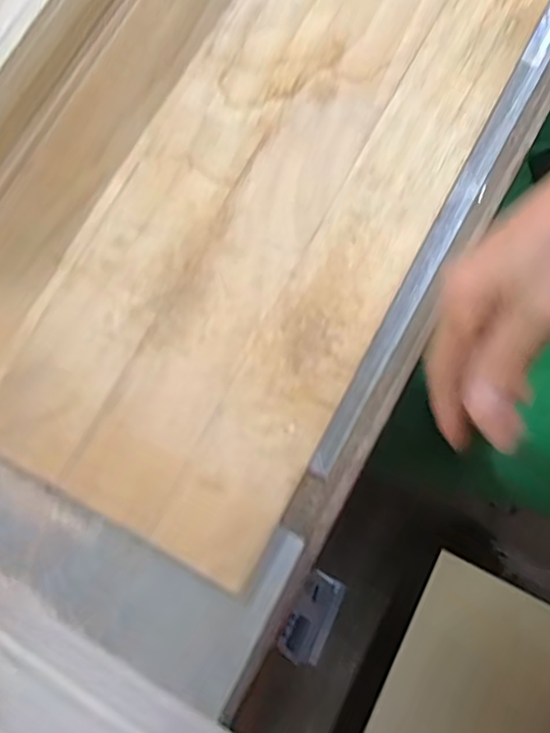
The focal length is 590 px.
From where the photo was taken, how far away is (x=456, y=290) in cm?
26.2

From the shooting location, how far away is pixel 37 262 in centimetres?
40.6

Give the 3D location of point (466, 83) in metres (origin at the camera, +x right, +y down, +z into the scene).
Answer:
(0.124, -0.186, 0.344)

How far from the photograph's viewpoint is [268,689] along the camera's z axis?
3.413ft

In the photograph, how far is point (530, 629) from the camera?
57.3cm

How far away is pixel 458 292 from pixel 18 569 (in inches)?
11.91

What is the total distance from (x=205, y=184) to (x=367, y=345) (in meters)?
0.147

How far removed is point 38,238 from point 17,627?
216mm

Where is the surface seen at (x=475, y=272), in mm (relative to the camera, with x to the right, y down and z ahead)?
(92, -44, 254)

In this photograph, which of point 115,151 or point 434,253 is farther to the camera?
point 115,151

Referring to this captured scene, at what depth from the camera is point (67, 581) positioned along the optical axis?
0.403m

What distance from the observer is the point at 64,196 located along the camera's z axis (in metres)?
0.401

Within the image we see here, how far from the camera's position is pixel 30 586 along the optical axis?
0.410m

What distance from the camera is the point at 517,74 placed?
1.117 ft

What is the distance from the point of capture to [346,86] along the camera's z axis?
0.363 metres

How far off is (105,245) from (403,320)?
0.192 meters

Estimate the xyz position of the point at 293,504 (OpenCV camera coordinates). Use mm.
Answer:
(16, 74, 374)

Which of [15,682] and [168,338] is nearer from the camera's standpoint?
[15,682]

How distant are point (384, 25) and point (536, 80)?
0.360 ft

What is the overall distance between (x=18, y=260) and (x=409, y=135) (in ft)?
0.847

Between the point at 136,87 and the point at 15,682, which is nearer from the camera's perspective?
the point at 15,682
